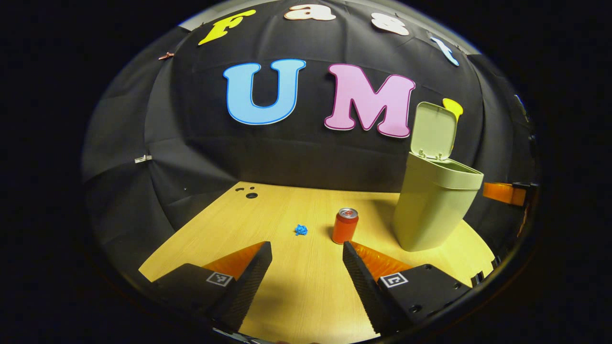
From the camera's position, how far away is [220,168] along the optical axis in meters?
0.69

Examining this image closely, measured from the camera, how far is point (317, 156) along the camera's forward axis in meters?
0.63

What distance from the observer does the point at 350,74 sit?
43.7 cm

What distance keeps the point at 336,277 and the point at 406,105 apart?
0.70 m

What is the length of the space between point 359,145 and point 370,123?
0.379ft

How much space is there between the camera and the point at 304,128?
0.57 m

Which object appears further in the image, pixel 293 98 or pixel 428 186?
pixel 293 98

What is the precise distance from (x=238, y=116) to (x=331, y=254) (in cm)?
64.1

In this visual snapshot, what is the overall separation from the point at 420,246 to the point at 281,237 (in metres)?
0.42

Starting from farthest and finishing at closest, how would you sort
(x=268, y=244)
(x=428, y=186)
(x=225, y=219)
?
(x=225, y=219) > (x=428, y=186) > (x=268, y=244)

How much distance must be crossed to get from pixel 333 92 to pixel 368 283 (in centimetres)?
60.9

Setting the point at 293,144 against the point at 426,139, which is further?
the point at 293,144

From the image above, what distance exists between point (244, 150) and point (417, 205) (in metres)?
0.68

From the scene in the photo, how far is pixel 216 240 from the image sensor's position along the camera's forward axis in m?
0.35

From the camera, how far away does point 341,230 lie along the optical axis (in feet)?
1.20

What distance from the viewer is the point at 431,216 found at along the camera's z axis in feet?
0.85

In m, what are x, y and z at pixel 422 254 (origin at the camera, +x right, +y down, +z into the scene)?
(0.350, 0.267, 0.302)

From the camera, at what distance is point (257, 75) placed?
459 mm

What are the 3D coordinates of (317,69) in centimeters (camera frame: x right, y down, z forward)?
(4.3, -46.4, 44.5)

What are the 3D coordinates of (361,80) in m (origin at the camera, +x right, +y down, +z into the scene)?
(0.209, -0.412, 0.444)

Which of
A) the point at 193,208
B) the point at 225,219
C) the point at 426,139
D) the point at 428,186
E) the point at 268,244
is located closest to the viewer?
the point at 268,244

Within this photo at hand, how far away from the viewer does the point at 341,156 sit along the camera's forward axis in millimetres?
622
